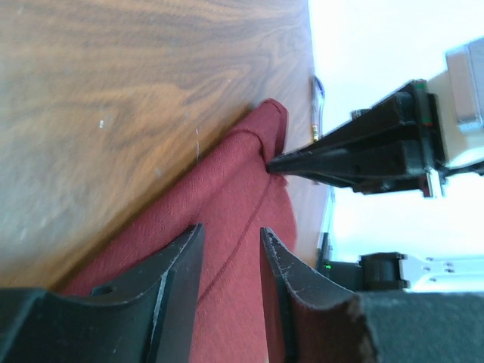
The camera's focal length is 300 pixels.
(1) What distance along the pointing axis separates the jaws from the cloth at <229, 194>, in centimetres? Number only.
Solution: 4.5
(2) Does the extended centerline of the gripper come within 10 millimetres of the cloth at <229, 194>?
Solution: No.
